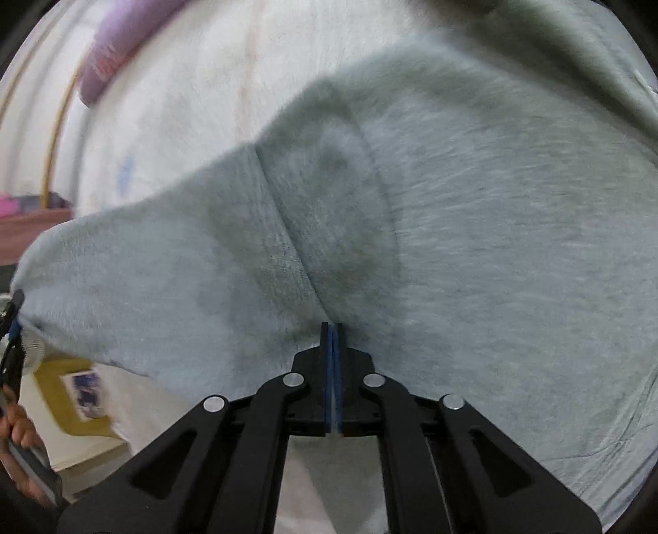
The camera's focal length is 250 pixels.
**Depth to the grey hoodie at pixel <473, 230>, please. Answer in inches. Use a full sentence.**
Relative to the camera, the grey hoodie at pixel <473, 230> sits at a depth of 4.7 in.

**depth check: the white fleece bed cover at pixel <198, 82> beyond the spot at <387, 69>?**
yes

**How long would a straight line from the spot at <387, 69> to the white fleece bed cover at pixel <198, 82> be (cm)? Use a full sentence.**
A string stretched from the spot at <387, 69> to the white fleece bed cover at pixel <198, 82> would measure 19.7 cm.

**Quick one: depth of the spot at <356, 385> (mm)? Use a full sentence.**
The spot at <356, 385> is at a depth of 82 mm.

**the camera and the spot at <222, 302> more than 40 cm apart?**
no

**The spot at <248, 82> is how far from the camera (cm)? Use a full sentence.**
The depth of the spot at <248, 82> is 16.2 cm.

